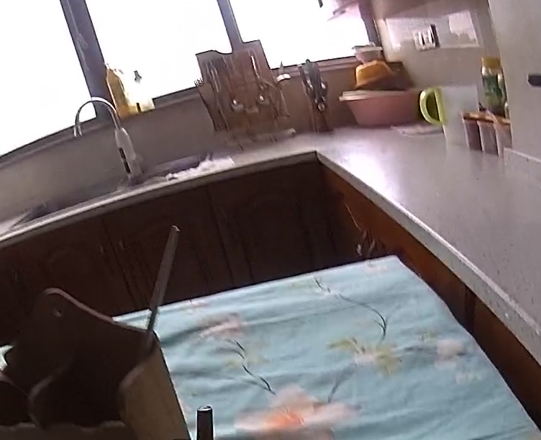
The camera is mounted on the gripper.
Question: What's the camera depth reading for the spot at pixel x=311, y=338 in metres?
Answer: 0.49 metres

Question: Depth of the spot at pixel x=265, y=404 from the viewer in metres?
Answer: 0.39 metres

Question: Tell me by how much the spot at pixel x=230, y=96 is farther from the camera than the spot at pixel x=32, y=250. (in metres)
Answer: 0.31 metres

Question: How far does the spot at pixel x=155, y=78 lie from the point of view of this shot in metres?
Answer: 1.96 metres

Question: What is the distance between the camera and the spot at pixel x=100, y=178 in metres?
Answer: 1.90 metres

